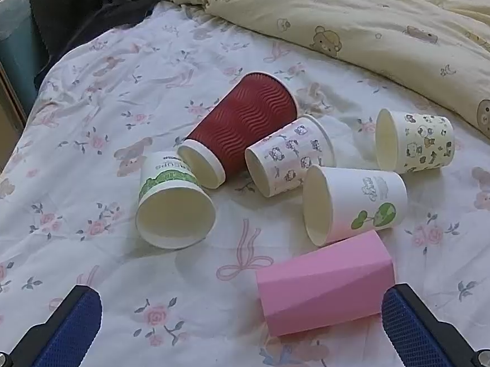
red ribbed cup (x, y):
x=240, y=124
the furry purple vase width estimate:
Not found
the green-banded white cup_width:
6.7 cm
